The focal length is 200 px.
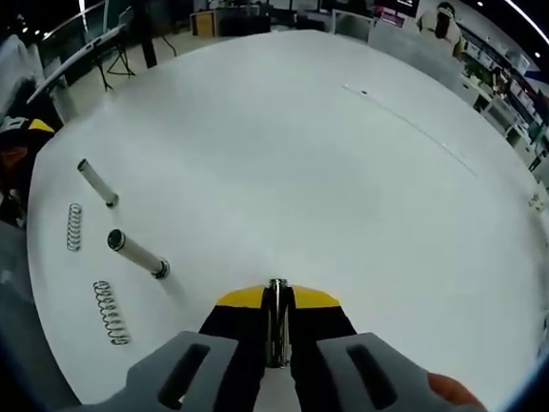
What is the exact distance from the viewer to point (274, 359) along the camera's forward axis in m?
0.096

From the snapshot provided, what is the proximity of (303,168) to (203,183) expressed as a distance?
95 mm

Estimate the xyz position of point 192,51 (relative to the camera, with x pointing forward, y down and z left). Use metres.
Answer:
(0.439, -0.464, 0.247)

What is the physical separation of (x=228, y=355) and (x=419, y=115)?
0.441 m

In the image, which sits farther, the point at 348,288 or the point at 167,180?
the point at 167,180

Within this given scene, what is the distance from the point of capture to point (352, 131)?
0.229 meters

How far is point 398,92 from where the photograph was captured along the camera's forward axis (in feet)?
1.108

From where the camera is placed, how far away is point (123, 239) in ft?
0.273

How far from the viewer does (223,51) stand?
1.374ft

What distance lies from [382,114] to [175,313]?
0.358 meters

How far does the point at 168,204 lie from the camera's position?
0.527 feet

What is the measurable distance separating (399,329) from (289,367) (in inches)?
3.40

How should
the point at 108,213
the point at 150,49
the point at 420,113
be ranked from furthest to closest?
the point at 150,49 → the point at 420,113 → the point at 108,213

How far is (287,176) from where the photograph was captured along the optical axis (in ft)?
0.596

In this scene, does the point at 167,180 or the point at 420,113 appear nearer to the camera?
the point at 167,180

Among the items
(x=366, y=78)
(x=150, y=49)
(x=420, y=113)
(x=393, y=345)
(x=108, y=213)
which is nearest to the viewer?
(x=393, y=345)

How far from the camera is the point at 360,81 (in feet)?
1.112

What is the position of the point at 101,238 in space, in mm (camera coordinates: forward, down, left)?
(136, 33, 163)

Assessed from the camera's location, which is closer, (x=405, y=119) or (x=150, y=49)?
(x=405, y=119)

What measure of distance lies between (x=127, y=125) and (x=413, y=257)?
39.7cm

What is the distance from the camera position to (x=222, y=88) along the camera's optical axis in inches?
11.10

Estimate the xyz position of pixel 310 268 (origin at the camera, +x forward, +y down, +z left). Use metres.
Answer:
(0.138, 0.045, -0.026)

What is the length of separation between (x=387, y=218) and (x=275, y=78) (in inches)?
11.66
